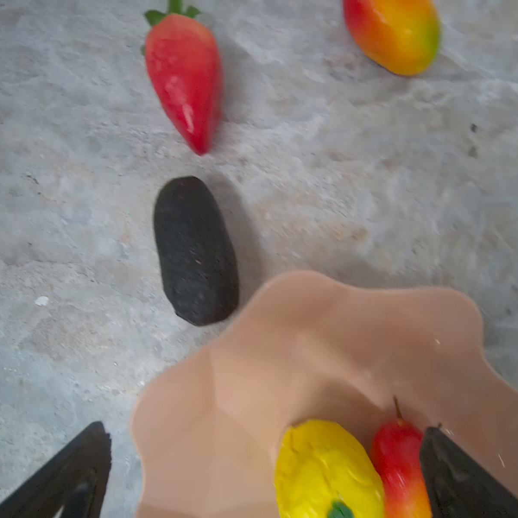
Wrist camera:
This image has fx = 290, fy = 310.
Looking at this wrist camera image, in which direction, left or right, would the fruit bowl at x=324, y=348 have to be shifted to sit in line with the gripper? Left
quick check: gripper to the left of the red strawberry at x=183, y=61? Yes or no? No
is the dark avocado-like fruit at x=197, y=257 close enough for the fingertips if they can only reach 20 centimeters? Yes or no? Yes
